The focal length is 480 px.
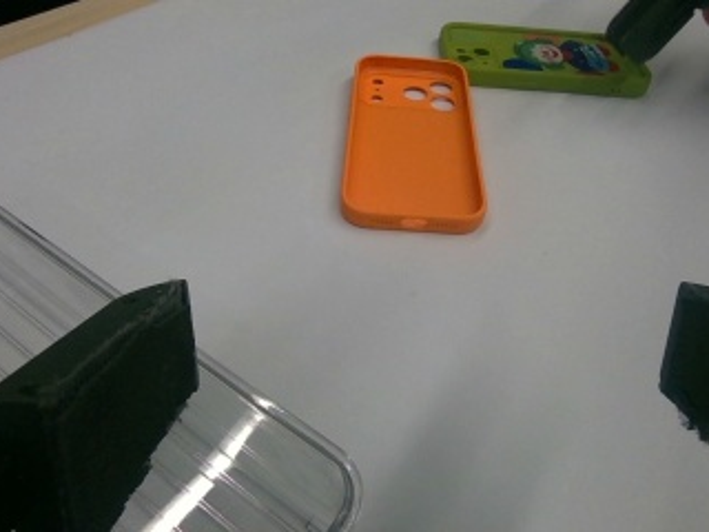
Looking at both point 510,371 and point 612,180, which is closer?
point 510,371

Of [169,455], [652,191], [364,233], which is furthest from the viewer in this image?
[652,191]

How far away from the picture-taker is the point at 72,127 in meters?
0.290

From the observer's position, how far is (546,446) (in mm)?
175

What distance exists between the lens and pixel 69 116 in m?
0.296

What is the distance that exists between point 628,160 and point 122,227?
0.291 metres

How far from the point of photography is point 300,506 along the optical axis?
16.1 cm

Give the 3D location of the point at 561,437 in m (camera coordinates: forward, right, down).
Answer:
(0.177, 0.079, 0.065)

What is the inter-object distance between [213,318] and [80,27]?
0.292 meters

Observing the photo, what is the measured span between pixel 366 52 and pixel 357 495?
0.310 m

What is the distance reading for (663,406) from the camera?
0.611 ft

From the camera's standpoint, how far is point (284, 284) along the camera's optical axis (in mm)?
220

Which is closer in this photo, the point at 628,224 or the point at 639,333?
the point at 639,333

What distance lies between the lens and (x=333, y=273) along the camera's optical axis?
0.225 meters

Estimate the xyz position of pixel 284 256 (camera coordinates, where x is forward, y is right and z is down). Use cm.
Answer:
(23.1, -3.3, -0.5)

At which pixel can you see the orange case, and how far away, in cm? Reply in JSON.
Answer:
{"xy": [415, 145], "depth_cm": 28.5}

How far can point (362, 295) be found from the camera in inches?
8.55
